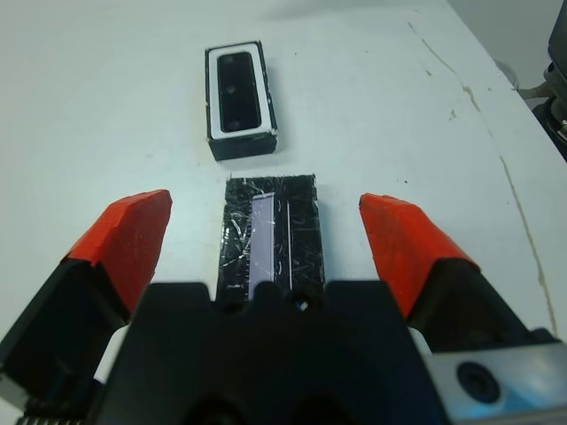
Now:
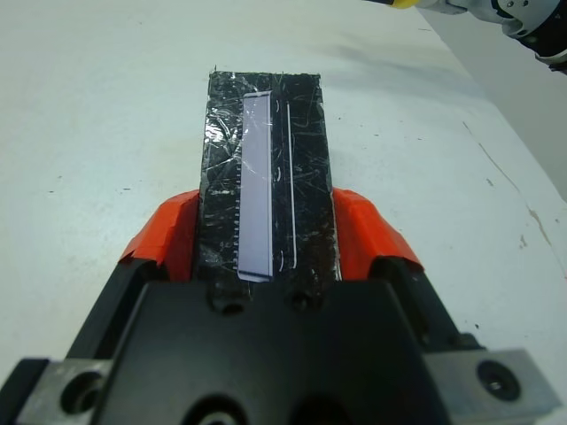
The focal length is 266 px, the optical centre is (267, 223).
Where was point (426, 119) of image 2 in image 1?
[373, 29]
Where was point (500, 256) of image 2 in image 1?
[431, 131]
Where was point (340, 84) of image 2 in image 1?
[293, 20]
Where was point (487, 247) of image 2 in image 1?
[420, 127]
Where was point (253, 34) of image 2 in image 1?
out of view
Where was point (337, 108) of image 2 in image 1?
[292, 45]
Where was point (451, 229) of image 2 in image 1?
[390, 121]
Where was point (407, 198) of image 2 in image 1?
[355, 107]
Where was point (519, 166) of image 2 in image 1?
[459, 49]
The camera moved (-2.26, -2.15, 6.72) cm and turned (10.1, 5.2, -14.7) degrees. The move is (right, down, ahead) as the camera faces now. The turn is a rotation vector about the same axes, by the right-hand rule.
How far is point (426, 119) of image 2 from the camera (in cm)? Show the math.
Match in image 1: (373, 29)
Lens distortion: small
Corrected for the turn = (373, 29) rotated by (-10.1, -5.2, 14.7) degrees = (372, 123)
Shift in x = 372 - 426 = -54 px
Pixels from centre = 372 - 267 = 105 px
Depth = (focal length × move right - pixels from centre × move ahead) / shift = (266 × (-2.26) - 105 × 6.72) / (-54) = (-601.16 - 705.6) / (-54) = -1306.76 / (-54) = 24.2 cm
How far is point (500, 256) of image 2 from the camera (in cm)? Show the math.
Match in image 1: (431, 131)
Lens distortion: small
Corrected for the turn = (431, 131) rotated by (-10.1, -5.2, 14.7) degrees = (406, 221)
Shift in x = 406 - 500 = -94 px
Pixels from centre = 406 - 267 = 139 px
Depth = (focal length × move right - pixels from centre × move ahead) / shift = (266 × (-2.26) - 139 × 6.72) / (-94) = (-601.16 - 934.08) / (-94) = -1535.24 / (-94) = 16.3 cm
